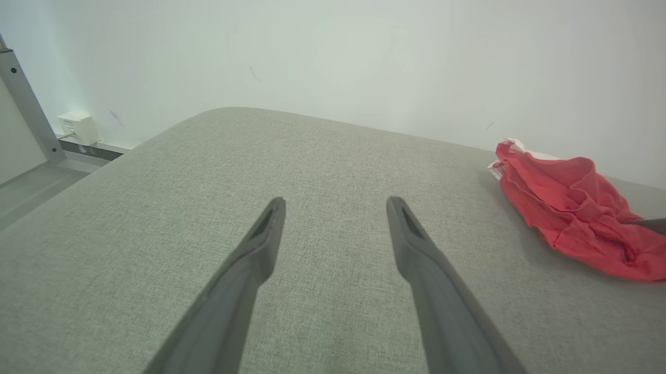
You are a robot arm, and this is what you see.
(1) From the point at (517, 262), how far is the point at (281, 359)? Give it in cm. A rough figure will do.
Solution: 21 cm
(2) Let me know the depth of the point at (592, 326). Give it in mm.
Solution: 183 mm
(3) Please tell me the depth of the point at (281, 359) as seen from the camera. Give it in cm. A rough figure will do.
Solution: 15 cm
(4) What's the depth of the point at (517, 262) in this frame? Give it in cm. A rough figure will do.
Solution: 22 cm
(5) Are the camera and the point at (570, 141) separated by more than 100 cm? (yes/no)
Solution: no
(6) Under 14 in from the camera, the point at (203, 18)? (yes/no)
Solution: no
